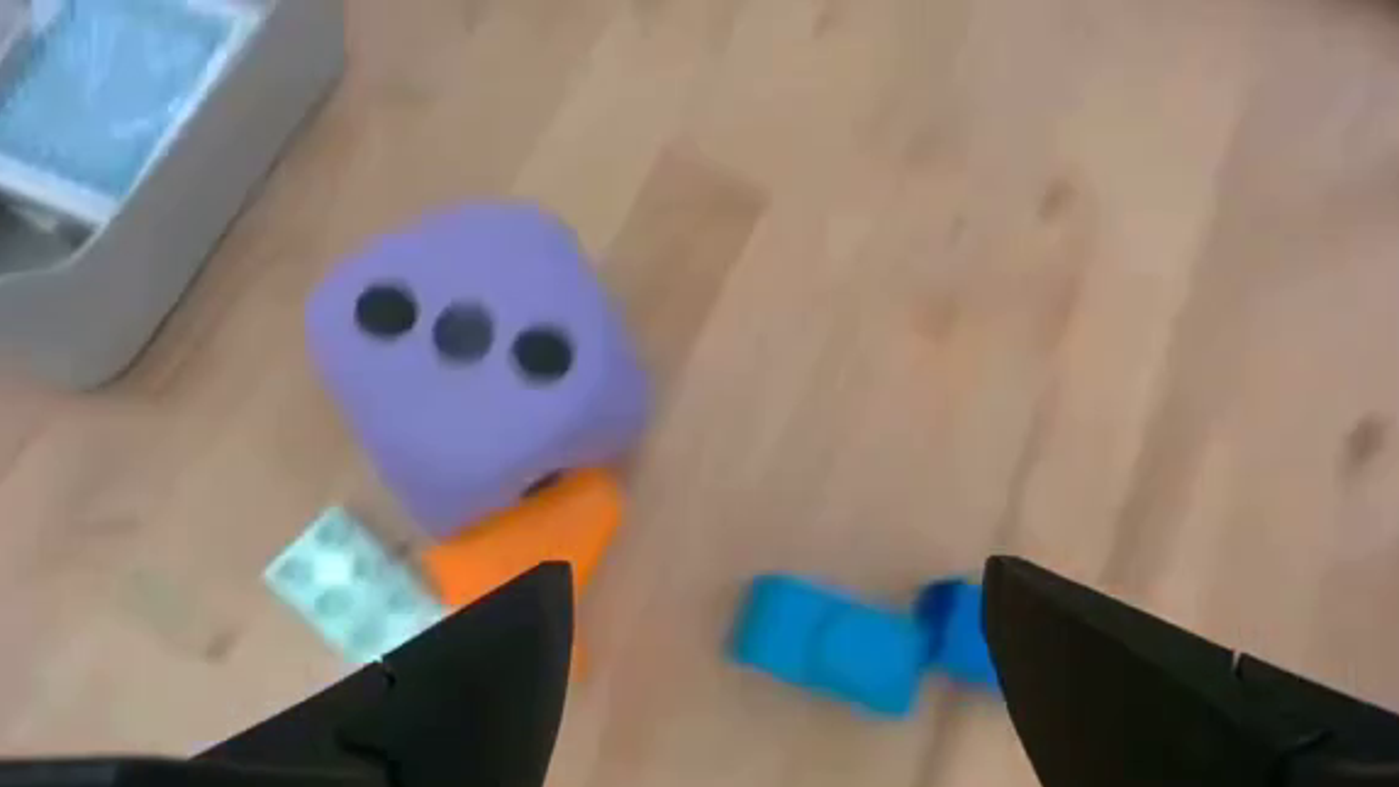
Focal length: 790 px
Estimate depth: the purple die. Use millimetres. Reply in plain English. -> Roughly 213 mm from the viewpoint.
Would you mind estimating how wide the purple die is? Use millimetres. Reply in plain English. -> About 77 mm across.
